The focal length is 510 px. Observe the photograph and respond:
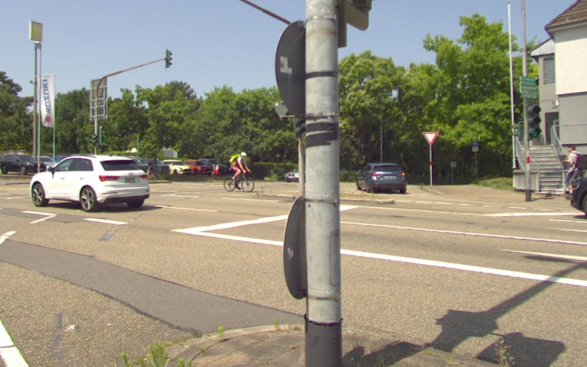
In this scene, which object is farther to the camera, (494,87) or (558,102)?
(494,87)

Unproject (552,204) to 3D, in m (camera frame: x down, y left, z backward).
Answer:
(0.64, -8.58, -18.29)

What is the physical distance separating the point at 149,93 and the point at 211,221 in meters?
31.9

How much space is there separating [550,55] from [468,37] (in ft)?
24.4

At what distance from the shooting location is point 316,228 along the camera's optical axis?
35.8 ft

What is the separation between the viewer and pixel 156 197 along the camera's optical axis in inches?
538

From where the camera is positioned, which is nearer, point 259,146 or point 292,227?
point 292,227

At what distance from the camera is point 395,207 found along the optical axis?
52.0 feet

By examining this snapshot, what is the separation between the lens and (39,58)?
35536mm

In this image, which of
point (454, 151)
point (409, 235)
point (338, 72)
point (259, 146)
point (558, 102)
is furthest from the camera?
point (454, 151)

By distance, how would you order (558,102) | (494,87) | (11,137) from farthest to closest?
(11,137)
(494,87)
(558,102)

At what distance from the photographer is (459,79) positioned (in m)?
35.2

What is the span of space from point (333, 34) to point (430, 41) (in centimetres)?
3615

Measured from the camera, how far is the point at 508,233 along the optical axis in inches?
411

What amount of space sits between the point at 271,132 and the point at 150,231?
1544 inches

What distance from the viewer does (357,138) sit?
65.7 meters

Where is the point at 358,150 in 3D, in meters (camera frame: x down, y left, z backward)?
(-4.30, -8.40, -67.64)

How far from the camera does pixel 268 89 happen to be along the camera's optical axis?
168 ft

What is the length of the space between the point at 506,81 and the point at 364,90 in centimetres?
2803

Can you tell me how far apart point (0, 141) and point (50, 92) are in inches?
1277

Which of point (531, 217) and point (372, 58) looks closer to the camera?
point (531, 217)

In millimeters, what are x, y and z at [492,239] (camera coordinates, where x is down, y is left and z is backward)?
(940, -3475, -9559)

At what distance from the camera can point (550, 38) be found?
30764 mm
